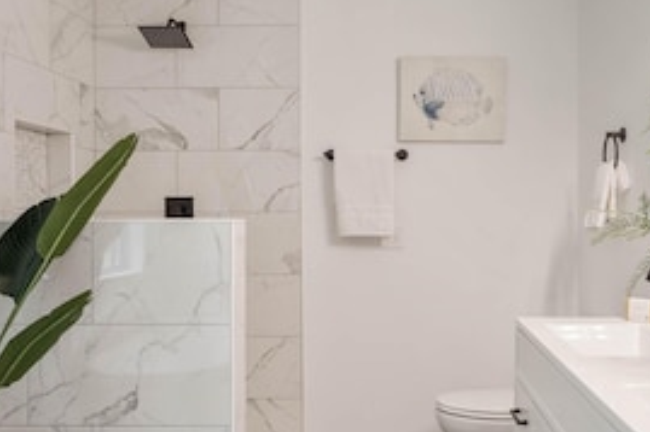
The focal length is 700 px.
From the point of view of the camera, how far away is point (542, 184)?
324 centimetres

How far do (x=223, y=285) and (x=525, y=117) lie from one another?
1843mm

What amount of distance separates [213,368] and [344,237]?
1.38 m

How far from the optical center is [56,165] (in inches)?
128

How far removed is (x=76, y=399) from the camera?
213 centimetres

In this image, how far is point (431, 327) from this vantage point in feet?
10.8

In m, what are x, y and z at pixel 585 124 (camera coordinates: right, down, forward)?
(1.19, -0.42, 3.05)

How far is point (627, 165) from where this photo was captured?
248 cm

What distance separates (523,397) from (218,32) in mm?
2260

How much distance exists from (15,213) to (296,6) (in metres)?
1.52

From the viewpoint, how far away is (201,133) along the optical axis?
3.44 metres

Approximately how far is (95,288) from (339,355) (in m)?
1.52

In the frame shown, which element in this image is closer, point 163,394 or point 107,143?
point 163,394

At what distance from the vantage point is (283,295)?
3.37m

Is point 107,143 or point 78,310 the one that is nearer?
point 78,310

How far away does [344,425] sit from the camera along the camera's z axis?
3.35m

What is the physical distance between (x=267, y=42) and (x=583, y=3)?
1489 millimetres

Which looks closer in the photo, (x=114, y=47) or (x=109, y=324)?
(x=109, y=324)

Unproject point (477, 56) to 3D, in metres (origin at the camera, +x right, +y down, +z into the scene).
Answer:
(0.73, -0.76, 3.27)

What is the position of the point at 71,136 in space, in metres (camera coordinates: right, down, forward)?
(-1.10, -0.35, 3.29)

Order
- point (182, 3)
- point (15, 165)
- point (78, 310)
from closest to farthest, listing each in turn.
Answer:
point (78, 310)
point (15, 165)
point (182, 3)

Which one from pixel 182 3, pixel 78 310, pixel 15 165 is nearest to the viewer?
pixel 78 310

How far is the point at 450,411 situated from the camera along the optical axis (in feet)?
8.81
